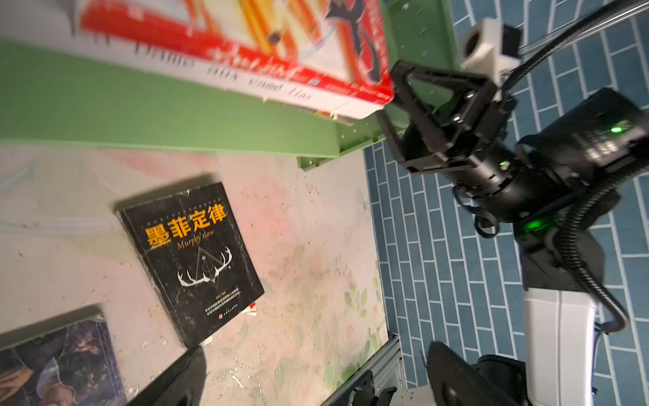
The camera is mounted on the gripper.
**Question:** Compare the depth of the point at (400, 380) and the point at (301, 386); which is closer to the camera?
**Answer:** The point at (301, 386)

**Question:** depth from camera for the point at (301, 135)
Give it in inches. Roughly is fine.
**Answer:** Approx. 16 inches

**Question:** Checking: how far is the point at (288, 209) from my camera right now? Give it in inches. Roughly is fine.
**Answer:** Approx. 21 inches

**Question:** Between the point at (504, 201) and the point at (125, 270), which is further from where the shot was taken?
**Answer:** The point at (125, 270)

**Question:** Please estimate how far the point at (301, 386) lies from the point at (288, 209). Give it in inches. Roughly is fine.
**Answer:** Approx. 14 inches

**Question:** How far off is the point at (59, 355) from whoever took this picture? Give it in inches. Roughly is fine.
**Answer:** Approx. 10 inches

**Question:** What is the direct line distance between the point at (504, 201) and the point at (400, 380)? Give it in inches. Roughly is fine.
**Answer:** Approx. 32 inches

